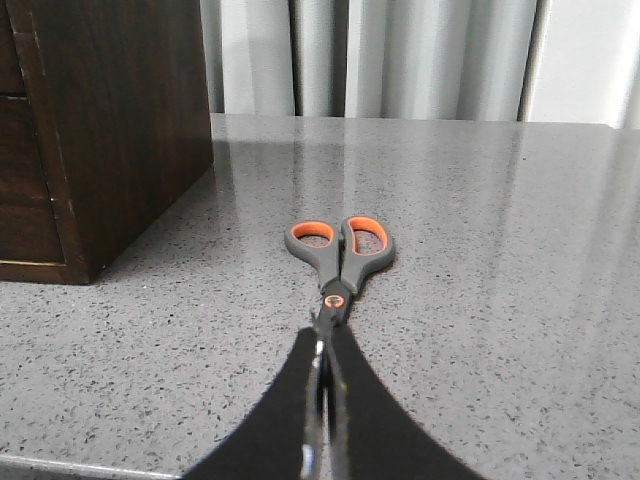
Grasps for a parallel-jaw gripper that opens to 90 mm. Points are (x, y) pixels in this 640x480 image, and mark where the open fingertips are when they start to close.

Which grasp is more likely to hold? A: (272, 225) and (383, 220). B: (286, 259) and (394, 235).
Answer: B

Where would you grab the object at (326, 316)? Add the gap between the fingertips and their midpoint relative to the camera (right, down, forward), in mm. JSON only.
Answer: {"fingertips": [[292, 265], [402, 245]], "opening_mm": 83, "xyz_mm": [18, 18, 338]}

